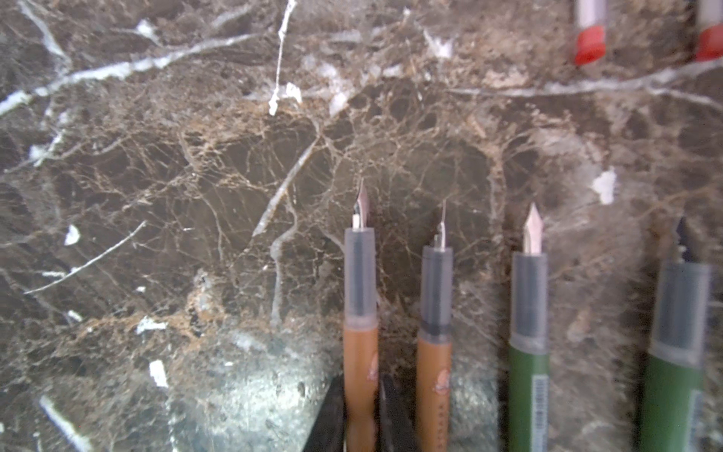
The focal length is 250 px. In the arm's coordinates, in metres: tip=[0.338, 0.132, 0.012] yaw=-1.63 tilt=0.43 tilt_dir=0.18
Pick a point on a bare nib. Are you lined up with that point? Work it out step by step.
Bare nib: pixel (533, 225)
Where the gripper would land: (356, 371)
Offset right in the picture: about 0.060 m
Offset up in the picture: about 0.051 m
Picture right, in the arm's axes = (cos(yaw), sin(yaw)) = (cos(-1.63), sin(-1.63)) = (-0.059, -0.998)
Picture up, in the arm's axes = (-sin(yaw), cos(yaw)) = (0.998, -0.059)
Move = offset right * picture right + offset up * picture up = 0.060 * (-0.059, -0.998) + 0.051 * (0.998, -0.059) = (0.047, -0.063) m
Goal = tip + move = (0.338, 0.132) + (0.047, -0.063) = (0.385, 0.069) m
Length of the move = sqrt(0.047^2 + (-0.063)^2) = 0.079 m
Lined up (within 0.02 m)? 0.079 >= 0.02, so no
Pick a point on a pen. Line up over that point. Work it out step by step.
Pen: pixel (528, 325)
Where the gripper would land: (356, 371)
Offset right in the picture: about 0.059 m
Offset up in the picture: about 0.019 m
Picture right, in the arm's axes = (cos(yaw), sin(yaw)) = (cos(-1.63), sin(-1.63)) = (-0.059, -0.998)
Picture up, in the arm's axes = (-sin(yaw), cos(yaw)) = (0.998, -0.059)
Move = offset right * picture right + offset up * picture up = 0.059 * (-0.059, -0.998) + 0.019 * (0.998, -0.059) = (0.015, -0.060) m
Goal = tip + move = (0.338, 0.132) + (0.015, -0.060) = (0.353, 0.072) m
Length of the move = sqrt(0.015^2 + (-0.060)^2) = 0.062 m
Lined up before the move (within 0.02 m)? 0.062 >= 0.02, so no
